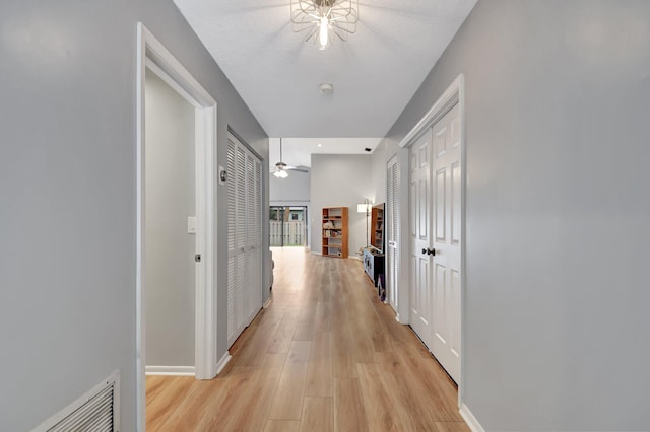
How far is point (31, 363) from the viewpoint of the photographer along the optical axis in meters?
0.92

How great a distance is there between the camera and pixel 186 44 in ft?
6.44

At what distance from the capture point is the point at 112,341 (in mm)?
1272

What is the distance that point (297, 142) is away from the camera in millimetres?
8500

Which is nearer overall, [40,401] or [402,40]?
[40,401]

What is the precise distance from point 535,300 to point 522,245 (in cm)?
23

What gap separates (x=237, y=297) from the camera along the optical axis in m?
3.18

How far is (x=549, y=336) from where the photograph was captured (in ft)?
3.90

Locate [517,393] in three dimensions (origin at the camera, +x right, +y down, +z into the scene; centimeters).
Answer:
(87, 81, 140)

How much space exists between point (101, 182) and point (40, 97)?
34cm

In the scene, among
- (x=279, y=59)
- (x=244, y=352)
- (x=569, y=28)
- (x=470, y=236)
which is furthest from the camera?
(x=244, y=352)

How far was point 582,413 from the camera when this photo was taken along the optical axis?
1.03 meters

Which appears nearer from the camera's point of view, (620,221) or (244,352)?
(620,221)

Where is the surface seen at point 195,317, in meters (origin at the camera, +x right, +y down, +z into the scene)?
(-1.00, 0.79, 2.39)

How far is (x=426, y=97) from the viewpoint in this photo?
273cm

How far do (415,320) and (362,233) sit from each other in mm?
6616

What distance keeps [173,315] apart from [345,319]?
207 cm

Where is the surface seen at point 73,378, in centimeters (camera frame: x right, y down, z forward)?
(-87, 57, 108)

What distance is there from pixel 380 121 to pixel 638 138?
3299 mm

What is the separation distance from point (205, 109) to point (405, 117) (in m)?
2.15

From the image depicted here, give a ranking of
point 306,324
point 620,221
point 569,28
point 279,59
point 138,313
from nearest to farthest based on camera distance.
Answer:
point 620,221
point 569,28
point 138,313
point 279,59
point 306,324

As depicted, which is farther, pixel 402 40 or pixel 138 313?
pixel 402 40

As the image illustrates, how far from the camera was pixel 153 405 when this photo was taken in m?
2.05
